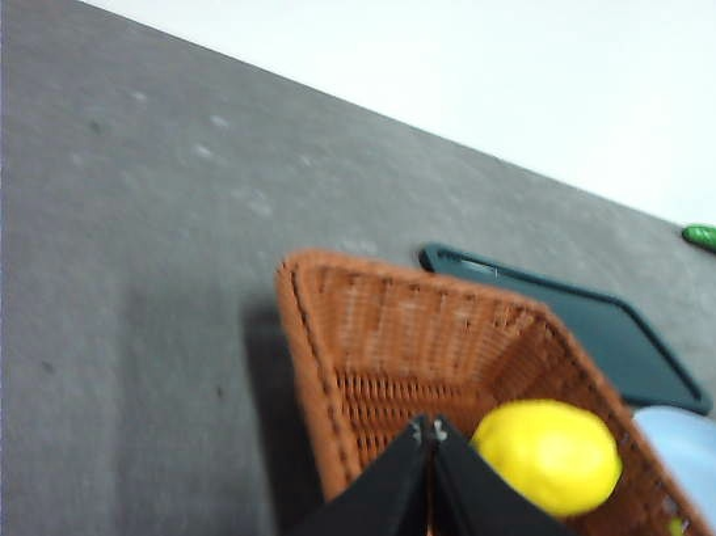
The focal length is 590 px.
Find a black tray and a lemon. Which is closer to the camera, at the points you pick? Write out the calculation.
Black tray: at (634, 357), depth ~ 55.8 cm
Lemon: at (552, 448), depth ~ 27.8 cm
Depths: 27.8 < 55.8
Answer: lemon
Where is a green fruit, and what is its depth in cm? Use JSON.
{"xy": [706, 236], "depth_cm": 104.1}
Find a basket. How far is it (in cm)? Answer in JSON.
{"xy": [391, 344], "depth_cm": 34.9}
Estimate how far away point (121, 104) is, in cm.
47.8
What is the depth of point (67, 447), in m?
0.236
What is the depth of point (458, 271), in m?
0.520
